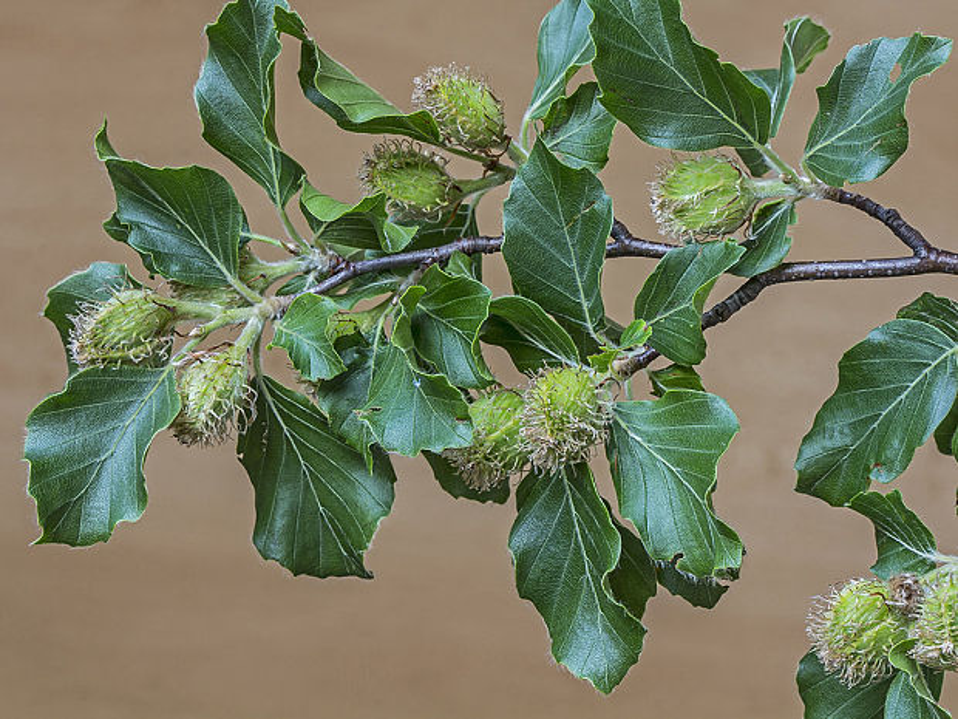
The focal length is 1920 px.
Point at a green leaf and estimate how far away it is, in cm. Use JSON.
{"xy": [574, 574], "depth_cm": 45.3}
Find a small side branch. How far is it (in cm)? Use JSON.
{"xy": [883, 218], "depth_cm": 46.7}
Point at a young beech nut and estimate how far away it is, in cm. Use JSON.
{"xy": [702, 197], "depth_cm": 44.9}
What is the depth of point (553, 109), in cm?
47.5
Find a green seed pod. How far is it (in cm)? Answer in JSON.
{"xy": [938, 620], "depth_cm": 43.0}
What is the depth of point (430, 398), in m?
0.445
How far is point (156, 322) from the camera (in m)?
0.458
